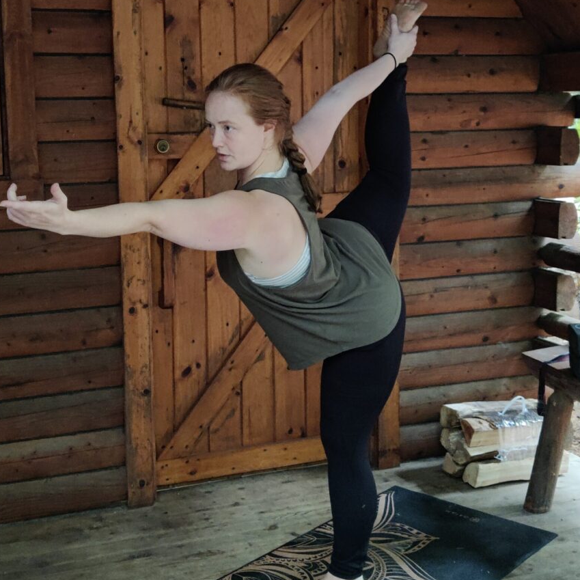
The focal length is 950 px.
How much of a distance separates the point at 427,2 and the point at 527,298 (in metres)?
1.51

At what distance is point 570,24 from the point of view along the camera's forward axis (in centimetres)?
425

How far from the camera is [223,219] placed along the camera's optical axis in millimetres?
2324

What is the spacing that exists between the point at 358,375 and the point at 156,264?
143 centimetres

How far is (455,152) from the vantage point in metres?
4.44

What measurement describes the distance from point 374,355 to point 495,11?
2.24 metres

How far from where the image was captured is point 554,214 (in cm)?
454

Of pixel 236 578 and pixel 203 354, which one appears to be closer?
pixel 236 578

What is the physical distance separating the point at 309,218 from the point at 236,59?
64.0 inches

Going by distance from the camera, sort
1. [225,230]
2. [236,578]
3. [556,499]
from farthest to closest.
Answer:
[556,499]
[236,578]
[225,230]

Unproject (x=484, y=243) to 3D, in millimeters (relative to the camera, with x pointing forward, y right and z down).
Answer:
(4595, 940, -224)

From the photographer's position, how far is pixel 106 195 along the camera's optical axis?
386cm

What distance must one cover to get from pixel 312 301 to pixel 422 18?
2051mm

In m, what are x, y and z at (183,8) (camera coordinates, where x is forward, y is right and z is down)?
(3.92, -0.44, -1.16)

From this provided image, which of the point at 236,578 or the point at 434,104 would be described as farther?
the point at 434,104

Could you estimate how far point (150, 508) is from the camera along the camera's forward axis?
13.3 feet

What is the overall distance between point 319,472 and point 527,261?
1.46m

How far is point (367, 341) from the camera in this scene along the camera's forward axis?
9.32 ft

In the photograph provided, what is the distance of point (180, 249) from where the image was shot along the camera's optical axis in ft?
13.4

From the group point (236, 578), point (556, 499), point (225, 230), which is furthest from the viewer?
point (556, 499)

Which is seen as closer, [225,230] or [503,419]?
[225,230]

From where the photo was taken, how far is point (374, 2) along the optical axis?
13.6 ft

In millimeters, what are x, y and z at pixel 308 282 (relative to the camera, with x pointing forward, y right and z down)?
(2637, 51, -21)
